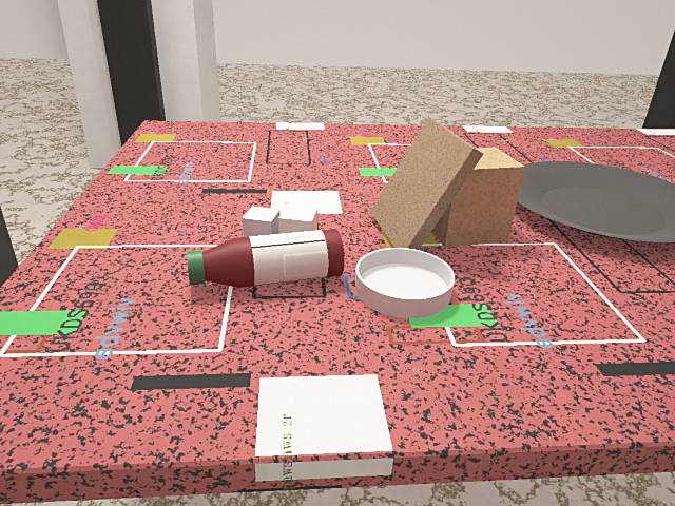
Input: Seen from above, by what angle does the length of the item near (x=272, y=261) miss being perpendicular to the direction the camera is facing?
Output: Roughly 16°
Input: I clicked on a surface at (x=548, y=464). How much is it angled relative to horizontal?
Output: Roughly 90°
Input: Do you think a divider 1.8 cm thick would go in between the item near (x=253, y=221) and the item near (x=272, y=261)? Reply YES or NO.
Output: YES
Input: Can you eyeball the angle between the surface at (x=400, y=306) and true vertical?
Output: Roughly 2°
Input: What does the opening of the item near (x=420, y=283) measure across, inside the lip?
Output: Roughly 8.3 cm
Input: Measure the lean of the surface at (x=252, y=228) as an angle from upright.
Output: Roughly 0°
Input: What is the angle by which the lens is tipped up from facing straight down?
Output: Roughly 60°
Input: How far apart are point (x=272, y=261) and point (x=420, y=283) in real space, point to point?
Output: Roughly 13.7 cm
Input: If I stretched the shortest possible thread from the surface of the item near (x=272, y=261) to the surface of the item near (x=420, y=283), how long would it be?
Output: Roughly 1.1 cm
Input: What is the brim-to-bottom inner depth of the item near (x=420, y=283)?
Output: Roughly 1.6 cm
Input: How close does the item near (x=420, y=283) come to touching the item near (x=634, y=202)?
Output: Roughly 16.3 cm
